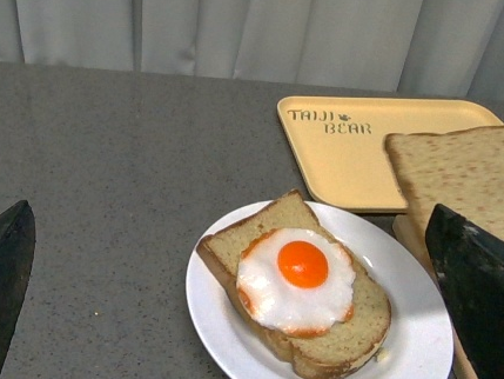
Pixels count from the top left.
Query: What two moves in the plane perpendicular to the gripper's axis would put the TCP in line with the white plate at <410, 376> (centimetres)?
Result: Move the gripper 15 cm to the right and 24 cm down.
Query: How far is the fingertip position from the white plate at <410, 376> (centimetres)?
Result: 30 cm, roughly.
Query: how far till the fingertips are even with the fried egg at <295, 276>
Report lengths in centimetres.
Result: Something like 16 cm.
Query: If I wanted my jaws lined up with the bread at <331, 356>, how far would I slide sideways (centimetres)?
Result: I'd say 9 cm to the right.
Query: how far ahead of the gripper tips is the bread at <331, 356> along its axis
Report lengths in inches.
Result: Approx. 5 in.
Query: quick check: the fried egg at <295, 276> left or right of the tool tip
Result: right
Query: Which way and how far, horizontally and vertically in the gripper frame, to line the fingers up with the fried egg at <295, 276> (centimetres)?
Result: In gripper coordinates, pointing the fingers straight at the fried egg at <295, 276> calls for a shift of 7 cm to the right and 19 cm down.
